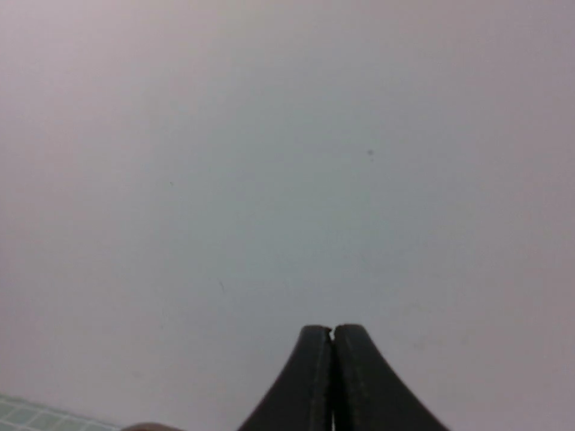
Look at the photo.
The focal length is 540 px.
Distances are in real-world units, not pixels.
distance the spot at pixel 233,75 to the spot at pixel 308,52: 9cm
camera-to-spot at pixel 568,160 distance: 47cm
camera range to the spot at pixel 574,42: 44cm
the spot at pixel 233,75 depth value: 57cm
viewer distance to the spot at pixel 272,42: 55cm
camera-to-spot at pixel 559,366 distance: 52cm
